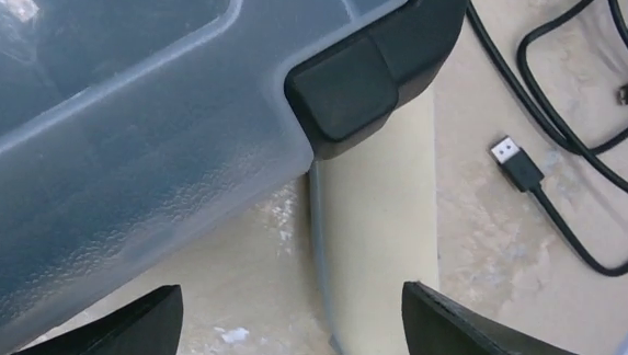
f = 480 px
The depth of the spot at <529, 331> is 36.6 centimetres.
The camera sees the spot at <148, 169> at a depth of 8.8 centimetres.
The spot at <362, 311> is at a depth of 27.4 centimetres.
